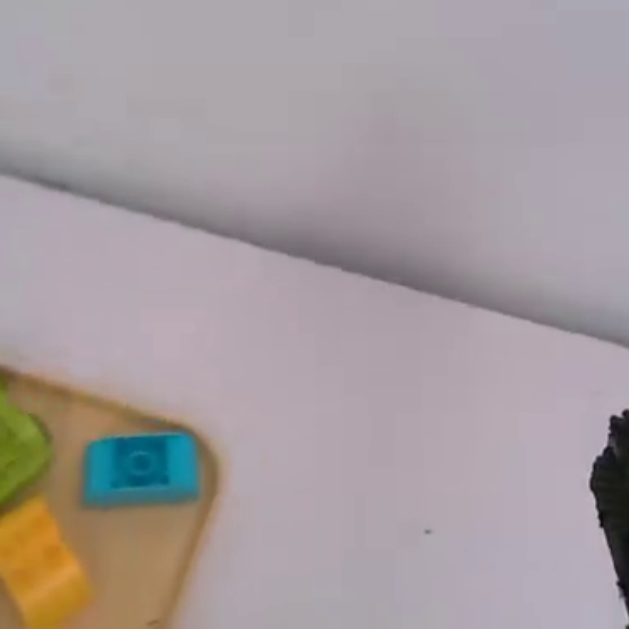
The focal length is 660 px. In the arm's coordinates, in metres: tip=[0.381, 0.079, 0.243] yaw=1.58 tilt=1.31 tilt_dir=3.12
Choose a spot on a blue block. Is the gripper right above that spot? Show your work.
Blue block: pixel (140, 466)
Spot straight below the gripper: below the picture
Error right in the picture ≈ -0.045 m
Error up in the picture ≈ 0.134 m
Picture right, in the arm's axes = (cos(yaw), sin(yaw)) = (cos(1.58), sin(1.58)) = (-0.009, 1.000)
Picture up, in the arm's axes = (-sin(yaw), cos(yaw)) = (-1.000, -0.009)
Move = error right × picture right + error up × picture up = -0.045 × (-0.009, 1.000) + 0.134 × (-1.000, -0.009) = (-0.134, -0.046) m
Target = tip + move = (0.381, 0.079) + (-0.134, -0.046) = (0.247, 0.033) m
Length of the move = √((-0.134)² + (-0.046)²) = 0.142 m
Lined up (within 0.02 m)? 0.142 ≥ 0.02, so no
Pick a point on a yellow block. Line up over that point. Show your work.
Yellow block: pixel (37, 562)
Spot straight below the gripper: below the picture
Error right in the picture ≈ -0.086 m
Error up in the picture ≈ 0.083 m
Picture right, in the arm's axes = (cos(yaw), sin(yaw)) = (cos(1.58), sin(1.58)) = (-0.009, 1.000)
Picture up, in the arm's axes = (-sin(yaw), cos(yaw)) = (-1.000, -0.009)
Move = error right × picture right + error up × picture up = -0.086 × (-0.009, 1.000) + 0.083 × (-1.000, -0.009) = (-0.082, -0.087) m
Target = tip + move = (0.381, 0.079) + (-0.082, -0.087) = (0.299, -0.008) m
Length of the move = √((-0.082)² + (-0.087)²) = 0.120 m
Already lined up (within 0.02 m)? 0.120 ≥ 0.02, so no
